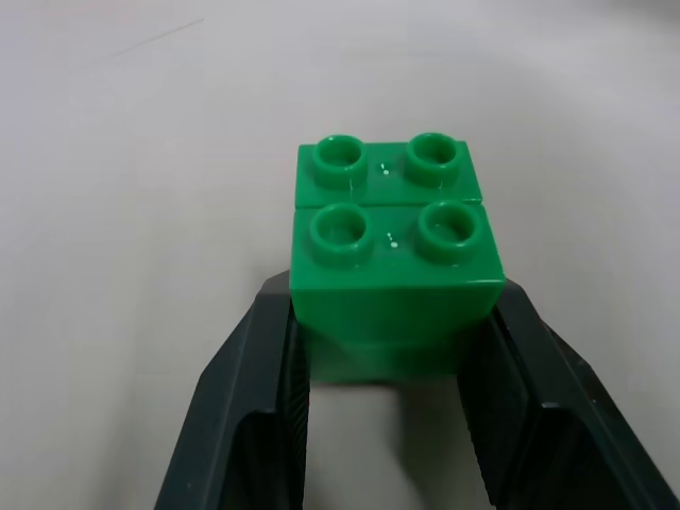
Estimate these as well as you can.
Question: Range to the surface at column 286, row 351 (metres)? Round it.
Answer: 0.06 metres

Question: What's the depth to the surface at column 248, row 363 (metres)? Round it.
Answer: 0.06 metres

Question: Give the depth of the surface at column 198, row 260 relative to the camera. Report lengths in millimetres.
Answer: 123 millimetres

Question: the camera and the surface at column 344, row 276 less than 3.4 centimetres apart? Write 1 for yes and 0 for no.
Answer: 0

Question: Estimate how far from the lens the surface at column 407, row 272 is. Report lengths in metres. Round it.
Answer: 0.07 metres

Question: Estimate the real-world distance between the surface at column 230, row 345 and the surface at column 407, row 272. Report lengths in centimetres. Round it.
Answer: 3 centimetres

